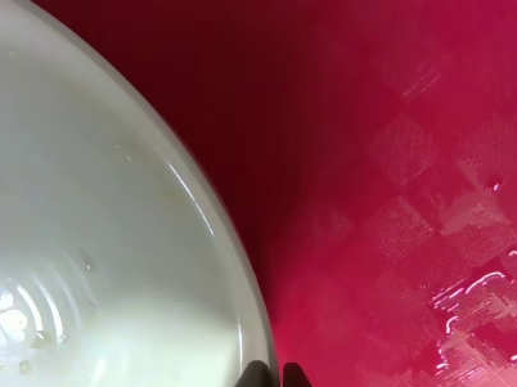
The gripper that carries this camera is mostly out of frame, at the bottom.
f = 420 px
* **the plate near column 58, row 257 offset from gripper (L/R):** left: 5 cm
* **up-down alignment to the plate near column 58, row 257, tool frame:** up: 2 cm
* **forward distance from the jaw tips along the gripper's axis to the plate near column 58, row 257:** 2 cm
